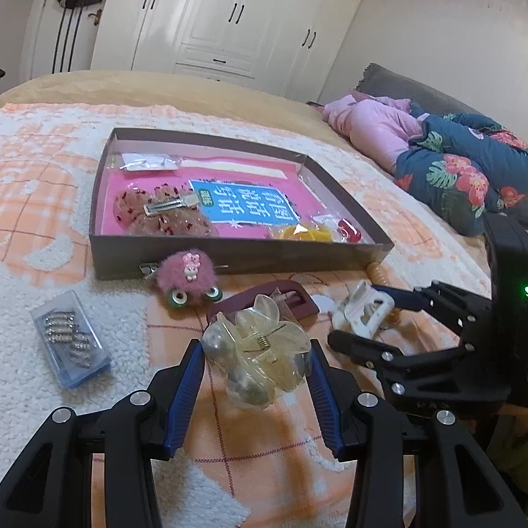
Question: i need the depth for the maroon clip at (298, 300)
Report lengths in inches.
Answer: 7.9 in.

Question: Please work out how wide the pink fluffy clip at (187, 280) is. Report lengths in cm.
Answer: 3.7 cm.

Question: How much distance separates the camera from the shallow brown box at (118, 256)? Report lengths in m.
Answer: 0.163 m.

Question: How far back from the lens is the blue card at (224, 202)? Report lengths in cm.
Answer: 28.4 cm.

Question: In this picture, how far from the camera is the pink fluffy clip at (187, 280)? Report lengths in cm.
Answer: 16.3 cm.

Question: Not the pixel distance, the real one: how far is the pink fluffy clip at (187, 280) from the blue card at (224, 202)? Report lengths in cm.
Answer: 14.7 cm.

